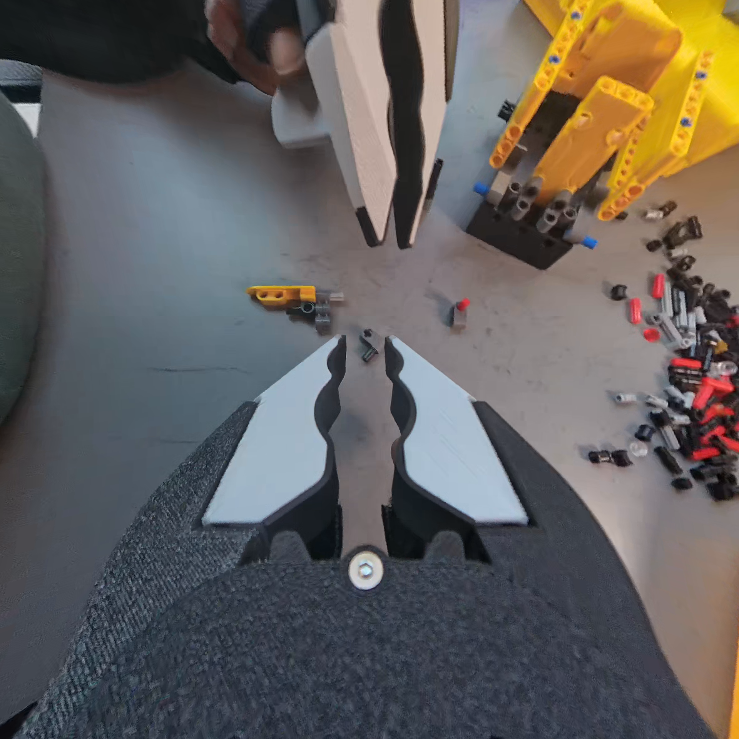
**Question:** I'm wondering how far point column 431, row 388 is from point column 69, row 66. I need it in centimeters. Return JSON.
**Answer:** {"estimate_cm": 29.4}

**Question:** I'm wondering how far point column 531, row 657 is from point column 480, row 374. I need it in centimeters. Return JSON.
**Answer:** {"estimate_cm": 14.7}

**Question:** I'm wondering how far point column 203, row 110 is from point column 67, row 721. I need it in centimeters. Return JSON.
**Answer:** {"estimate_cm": 27.4}

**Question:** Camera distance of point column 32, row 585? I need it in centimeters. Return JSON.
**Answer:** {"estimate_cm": 13.8}

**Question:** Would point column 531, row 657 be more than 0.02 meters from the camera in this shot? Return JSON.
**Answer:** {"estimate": true}

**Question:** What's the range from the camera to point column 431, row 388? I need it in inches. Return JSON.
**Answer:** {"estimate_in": 4.0}

